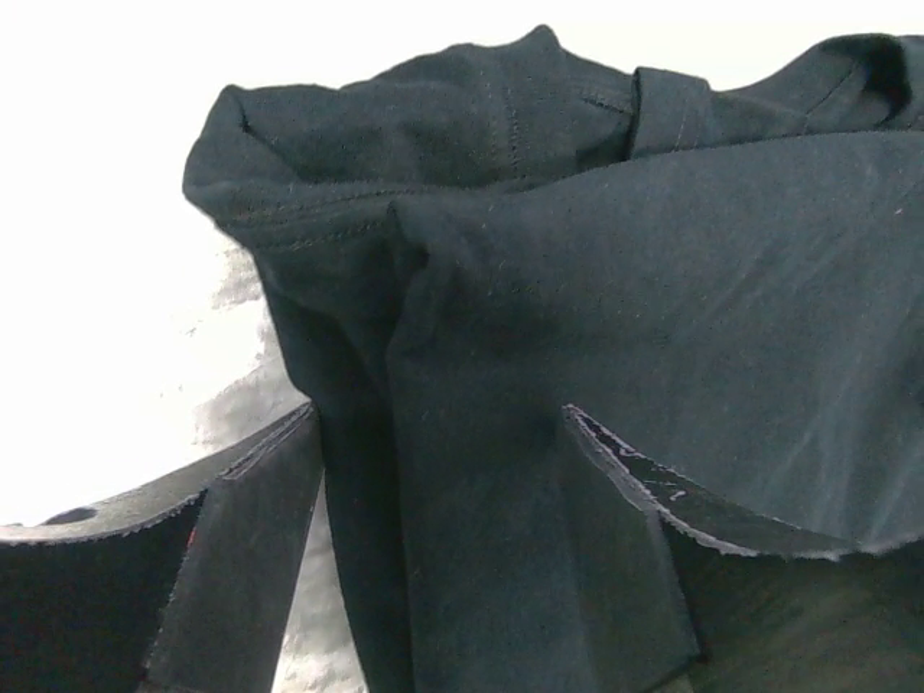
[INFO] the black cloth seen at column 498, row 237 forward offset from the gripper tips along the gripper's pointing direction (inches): 0.8
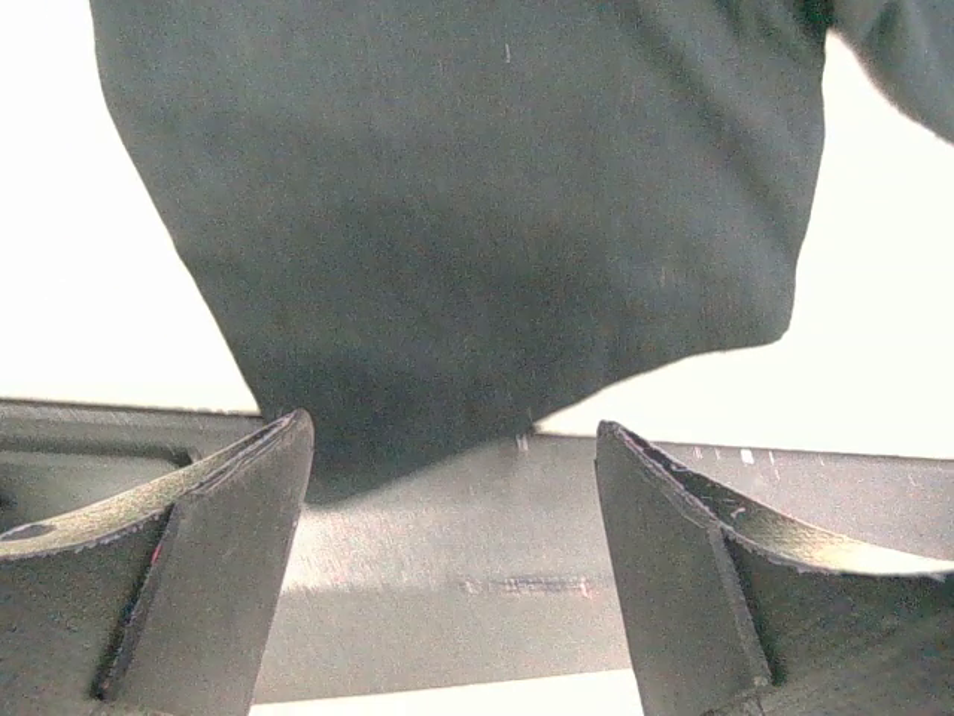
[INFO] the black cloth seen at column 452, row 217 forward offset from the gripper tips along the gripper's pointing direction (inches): 2.6
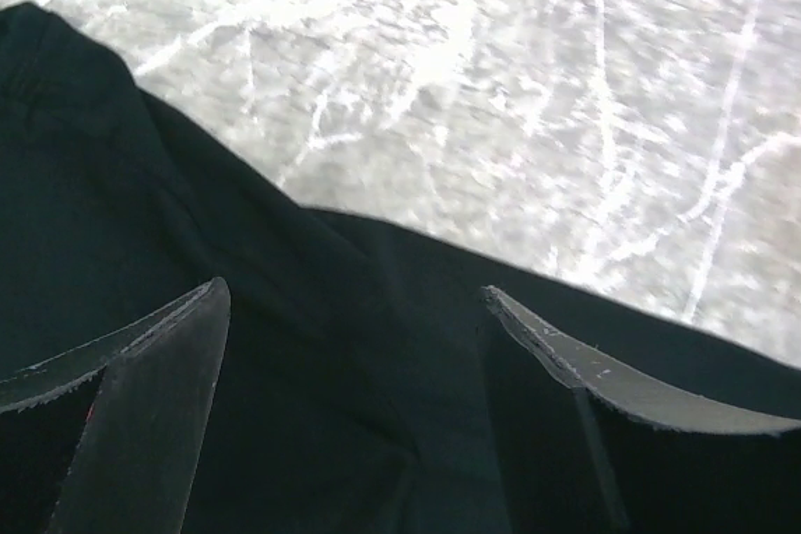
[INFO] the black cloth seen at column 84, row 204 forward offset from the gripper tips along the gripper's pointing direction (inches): 2.3
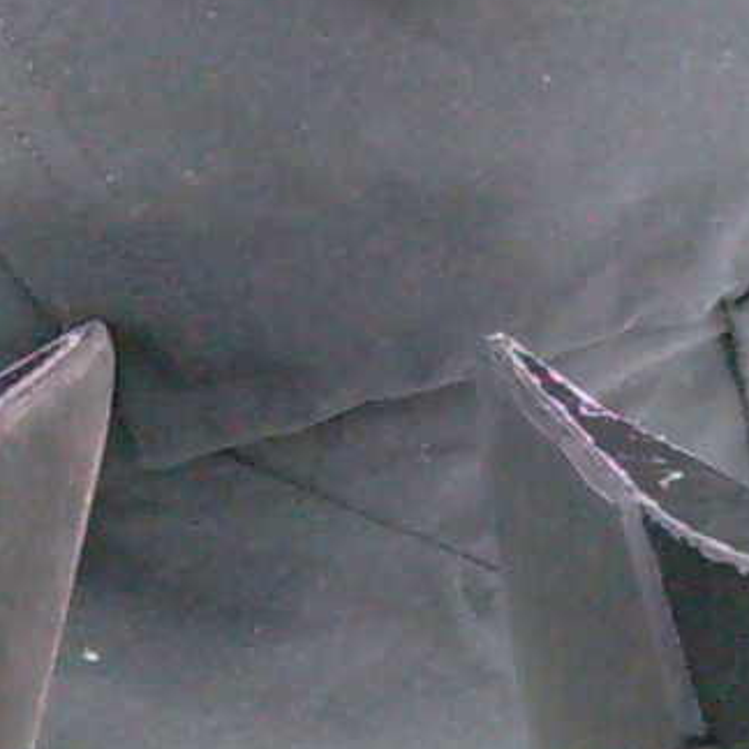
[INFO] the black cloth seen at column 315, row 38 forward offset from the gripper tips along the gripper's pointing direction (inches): 1.5
